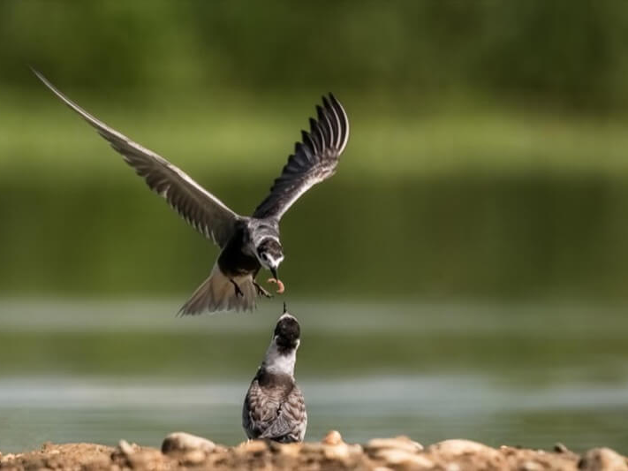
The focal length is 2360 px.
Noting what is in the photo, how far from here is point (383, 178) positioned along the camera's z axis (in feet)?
211

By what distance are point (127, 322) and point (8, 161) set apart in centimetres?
5113

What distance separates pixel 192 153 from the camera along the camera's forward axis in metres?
79.7

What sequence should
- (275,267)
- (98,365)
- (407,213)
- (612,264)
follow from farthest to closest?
1. (407,213)
2. (612,264)
3. (98,365)
4. (275,267)

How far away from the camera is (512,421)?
51.0 feet

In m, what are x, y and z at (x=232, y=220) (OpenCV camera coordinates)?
(-0.52, -0.10, 14.95)

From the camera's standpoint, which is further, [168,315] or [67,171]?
[67,171]

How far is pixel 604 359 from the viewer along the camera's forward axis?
1972 centimetres

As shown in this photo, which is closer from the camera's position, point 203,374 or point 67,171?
point 203,374

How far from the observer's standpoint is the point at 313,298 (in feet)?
85.0

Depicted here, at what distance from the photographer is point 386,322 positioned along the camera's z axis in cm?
2325

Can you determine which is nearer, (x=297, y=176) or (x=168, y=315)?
(x=297, y=176)

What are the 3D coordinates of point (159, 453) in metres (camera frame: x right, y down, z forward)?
(-0.74, 1.04, 11.22)

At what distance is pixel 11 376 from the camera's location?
720 inches

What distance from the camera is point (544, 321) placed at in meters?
23.2

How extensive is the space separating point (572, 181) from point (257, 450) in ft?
162

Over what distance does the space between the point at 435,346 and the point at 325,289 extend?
252 inches

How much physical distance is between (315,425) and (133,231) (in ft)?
77.4

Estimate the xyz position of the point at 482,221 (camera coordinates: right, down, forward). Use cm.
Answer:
(297, -25, 4147)

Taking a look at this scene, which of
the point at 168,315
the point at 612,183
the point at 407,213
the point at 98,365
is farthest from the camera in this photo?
the point at 612,183

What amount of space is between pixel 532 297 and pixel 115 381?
9.02m

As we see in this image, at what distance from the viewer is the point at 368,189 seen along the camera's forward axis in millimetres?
56439

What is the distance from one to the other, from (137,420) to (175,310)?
887cm
